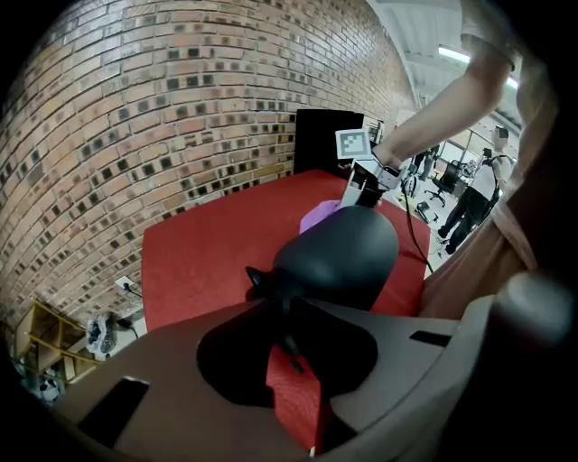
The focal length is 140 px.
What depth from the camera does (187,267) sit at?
0.798 feet

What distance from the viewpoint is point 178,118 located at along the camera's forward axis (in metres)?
0.362

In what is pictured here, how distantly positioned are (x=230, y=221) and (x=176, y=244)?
0.153 metres

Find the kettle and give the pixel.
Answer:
(339, 253)

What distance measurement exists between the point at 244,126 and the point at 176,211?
1.736 ft

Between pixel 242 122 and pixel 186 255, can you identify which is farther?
pixel 242 122

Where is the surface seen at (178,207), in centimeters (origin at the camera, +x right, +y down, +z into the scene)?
(-51.5, -8.8, 56.2)

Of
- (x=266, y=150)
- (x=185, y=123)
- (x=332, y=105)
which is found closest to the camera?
(x=185, y=123)

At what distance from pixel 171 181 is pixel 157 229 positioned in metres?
0.287

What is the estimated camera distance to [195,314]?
178 millimetres

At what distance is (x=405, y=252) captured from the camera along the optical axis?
29.0 cm

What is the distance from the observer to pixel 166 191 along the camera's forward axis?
0.487 meters

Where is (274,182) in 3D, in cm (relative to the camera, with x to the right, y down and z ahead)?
(-4.3, -18.0, 54.8)

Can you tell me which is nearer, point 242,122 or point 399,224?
point 399,224

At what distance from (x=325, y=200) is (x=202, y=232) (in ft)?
1.278

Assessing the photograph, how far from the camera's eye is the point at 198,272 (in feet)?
0.780

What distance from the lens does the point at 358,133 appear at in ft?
0.713

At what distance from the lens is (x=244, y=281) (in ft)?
0.761
